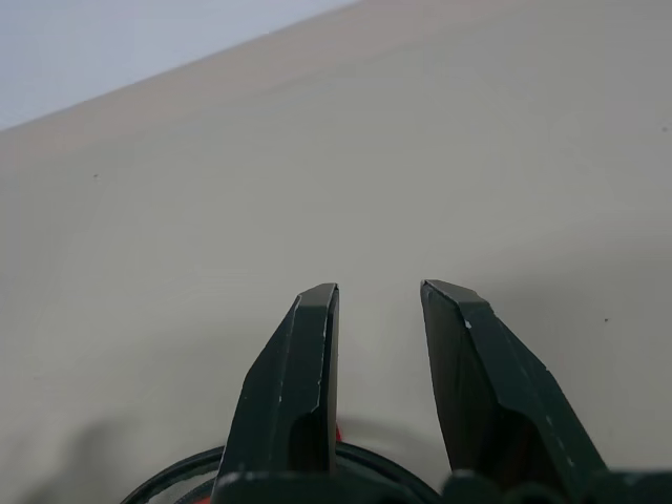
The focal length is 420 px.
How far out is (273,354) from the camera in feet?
0.224

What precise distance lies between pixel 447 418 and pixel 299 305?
0.036 meters

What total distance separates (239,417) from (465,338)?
0.129 feet

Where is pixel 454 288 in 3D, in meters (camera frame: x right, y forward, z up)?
(0.027, 0.089, -0.008)

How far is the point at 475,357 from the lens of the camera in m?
0.067

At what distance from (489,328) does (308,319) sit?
0.032m

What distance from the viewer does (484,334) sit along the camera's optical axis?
7.0 centimetres

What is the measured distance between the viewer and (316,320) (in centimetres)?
7.4

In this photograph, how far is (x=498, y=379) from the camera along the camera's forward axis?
0.063 m

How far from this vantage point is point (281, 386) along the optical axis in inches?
2.48

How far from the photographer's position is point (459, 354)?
7.4 cm

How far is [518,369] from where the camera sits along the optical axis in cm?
6.5

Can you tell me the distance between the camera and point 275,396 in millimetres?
62

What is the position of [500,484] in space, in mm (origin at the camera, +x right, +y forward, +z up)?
(27, 65, -37)

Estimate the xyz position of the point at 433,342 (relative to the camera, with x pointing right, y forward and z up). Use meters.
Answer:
(0.022, 0.090, -0.020)
